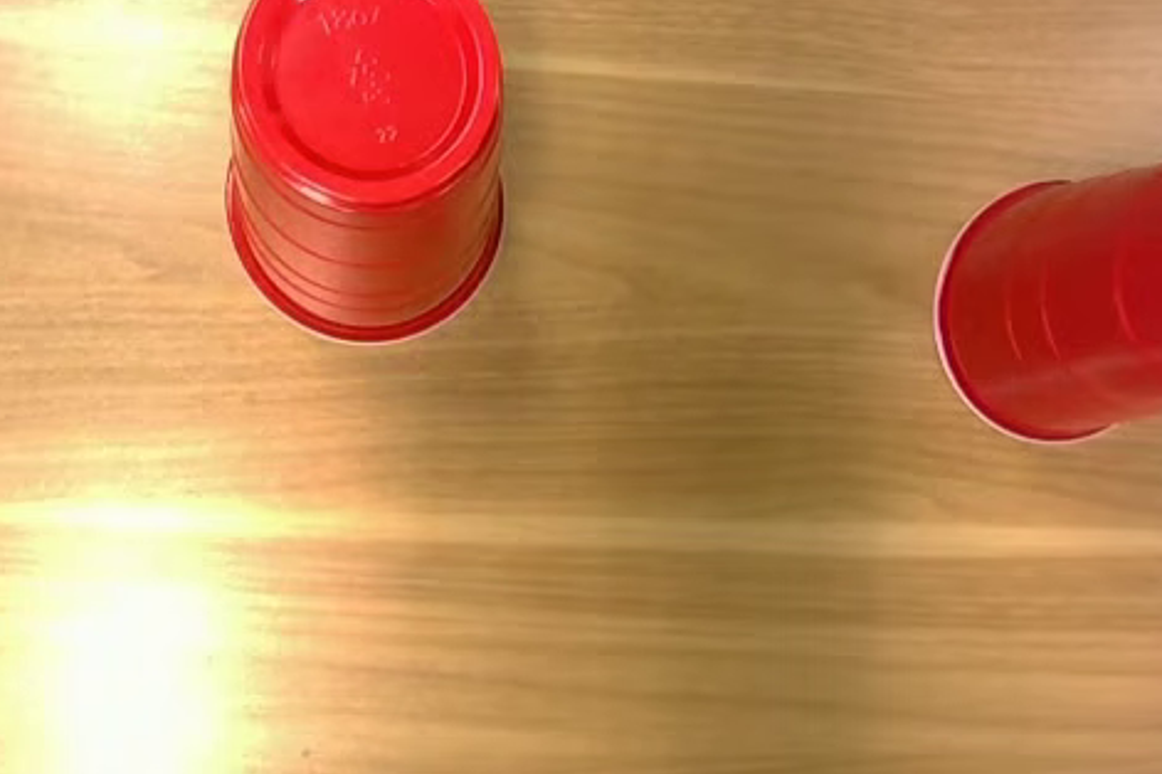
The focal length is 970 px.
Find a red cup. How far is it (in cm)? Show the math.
Position in the image: (366, 198)
Edge pixels: (233, 144), (499, 144)
Size in pixels = 499 - 233 = 266 px
Actual size ~ 6.4 cm
Distance = focal length * actual size / size in pixels = 970 * 6.4 / 266 = 23.3 cm
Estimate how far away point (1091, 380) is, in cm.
30.8
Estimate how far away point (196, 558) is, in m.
0.34
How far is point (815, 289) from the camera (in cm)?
34.9
